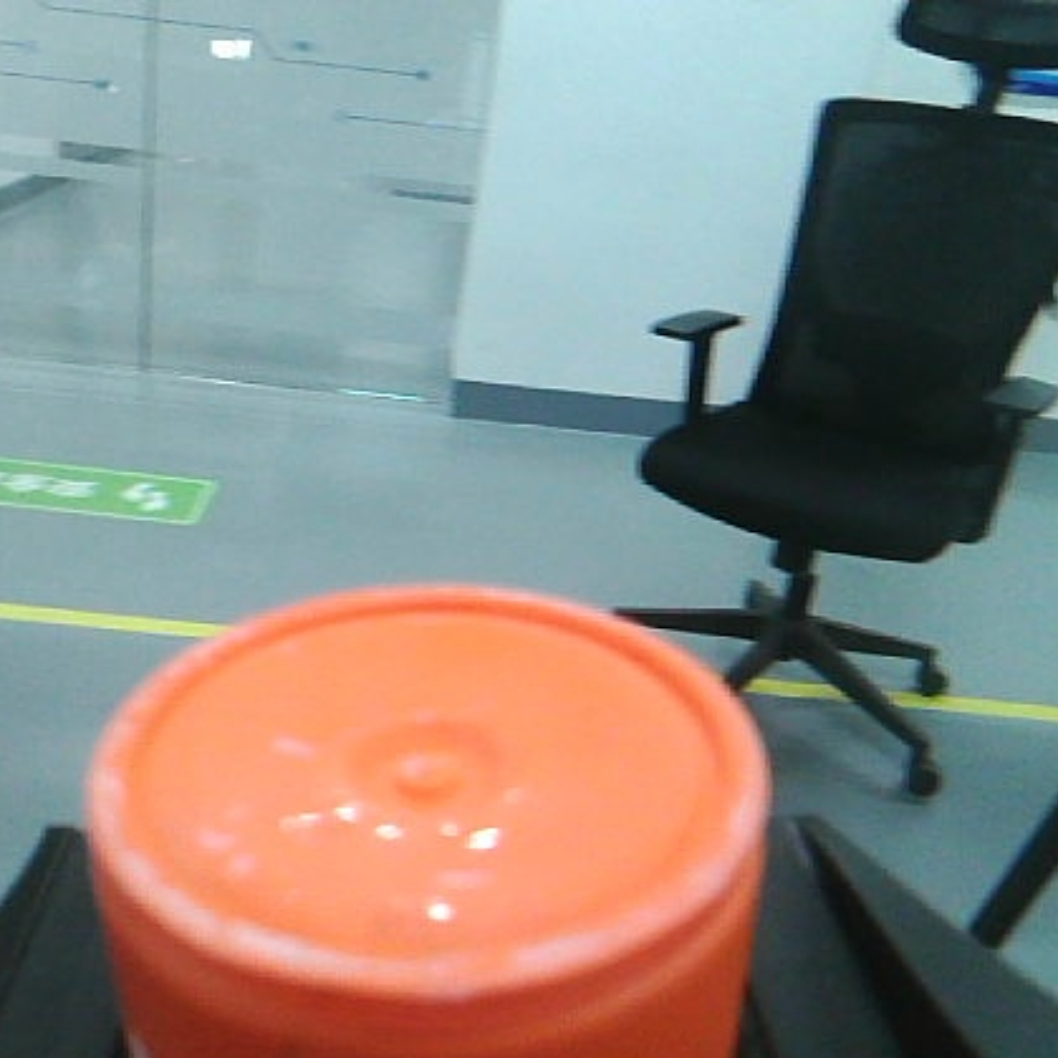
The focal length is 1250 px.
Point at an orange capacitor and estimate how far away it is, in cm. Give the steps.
Pixel: (430, 882)
Edges: (99, 898), (758, 898)
Apparent size = 758 − 99 = 659 px
Real size ≈ 4.0 cm
Depth = focal length × real size / apparent size = 1250 × 4.0 / 659 = 7.6 cm
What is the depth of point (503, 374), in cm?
341.1
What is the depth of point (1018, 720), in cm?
221.8
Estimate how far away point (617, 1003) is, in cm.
6.8
